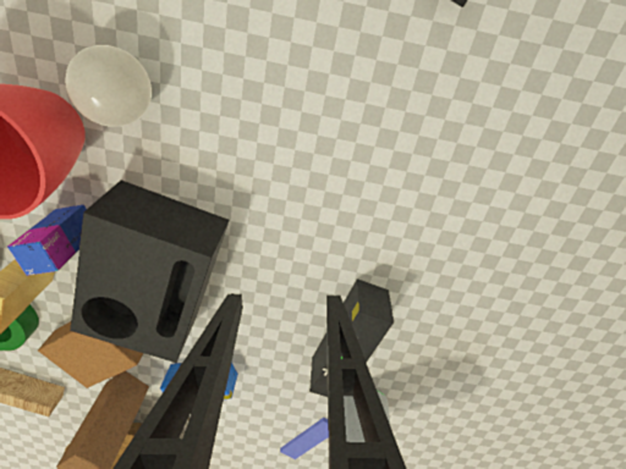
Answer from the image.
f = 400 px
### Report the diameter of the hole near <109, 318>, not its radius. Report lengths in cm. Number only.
4

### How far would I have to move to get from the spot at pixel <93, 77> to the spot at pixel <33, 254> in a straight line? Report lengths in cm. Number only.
12

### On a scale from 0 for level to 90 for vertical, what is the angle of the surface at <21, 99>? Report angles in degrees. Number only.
82

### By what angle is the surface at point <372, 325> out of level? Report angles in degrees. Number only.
0

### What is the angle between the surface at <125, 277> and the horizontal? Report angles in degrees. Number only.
0

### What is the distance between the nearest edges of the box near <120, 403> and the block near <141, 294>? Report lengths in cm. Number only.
9

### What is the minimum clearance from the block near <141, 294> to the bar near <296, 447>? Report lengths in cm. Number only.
17

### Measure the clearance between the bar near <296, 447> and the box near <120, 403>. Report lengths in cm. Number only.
15

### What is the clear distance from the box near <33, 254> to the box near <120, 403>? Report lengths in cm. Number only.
15

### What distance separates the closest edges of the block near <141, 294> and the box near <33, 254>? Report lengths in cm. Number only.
1

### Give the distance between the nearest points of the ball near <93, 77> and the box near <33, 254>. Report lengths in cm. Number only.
8

